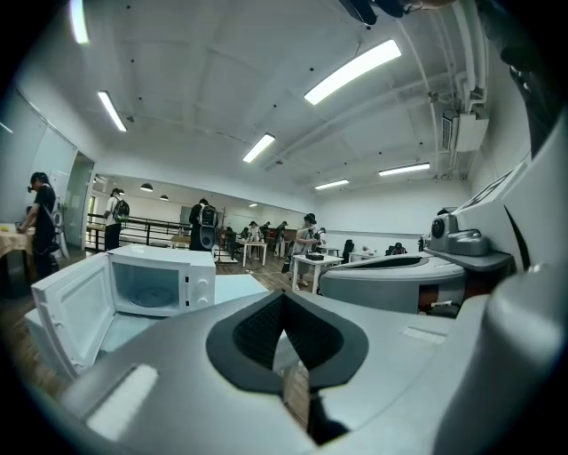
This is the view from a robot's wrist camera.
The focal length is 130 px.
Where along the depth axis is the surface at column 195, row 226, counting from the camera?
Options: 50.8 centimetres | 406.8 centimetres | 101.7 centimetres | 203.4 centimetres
203.4 centimetres
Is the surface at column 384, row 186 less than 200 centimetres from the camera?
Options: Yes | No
No
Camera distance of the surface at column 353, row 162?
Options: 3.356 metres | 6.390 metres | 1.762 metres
3.356 metres
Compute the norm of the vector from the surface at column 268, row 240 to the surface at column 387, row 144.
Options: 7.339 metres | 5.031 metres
5.031 metres
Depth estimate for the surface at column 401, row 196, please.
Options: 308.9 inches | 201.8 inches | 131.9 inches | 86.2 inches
131.9 inches
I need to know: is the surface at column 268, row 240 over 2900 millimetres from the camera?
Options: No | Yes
Yes
